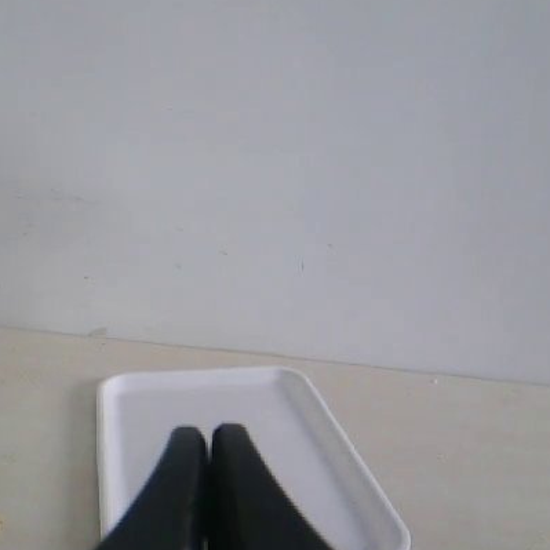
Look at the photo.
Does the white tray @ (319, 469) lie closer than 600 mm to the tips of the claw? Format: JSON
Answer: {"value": true}
